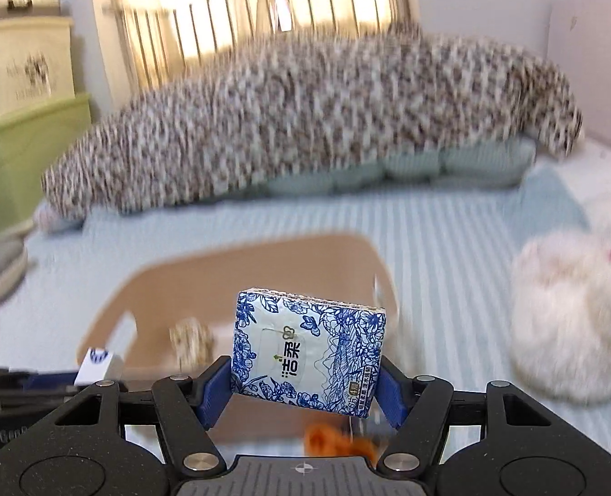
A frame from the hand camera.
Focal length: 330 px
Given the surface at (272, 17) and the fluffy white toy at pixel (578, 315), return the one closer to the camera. the fluffy white toy at pixel (578, 315)
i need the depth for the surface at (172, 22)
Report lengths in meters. 1.721 m
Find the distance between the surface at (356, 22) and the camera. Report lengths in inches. 64.5 in
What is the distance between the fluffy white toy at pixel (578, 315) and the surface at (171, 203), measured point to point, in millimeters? 891 mm
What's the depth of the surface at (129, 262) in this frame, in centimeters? 65.6 cm
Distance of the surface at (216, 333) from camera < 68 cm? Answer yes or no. yes
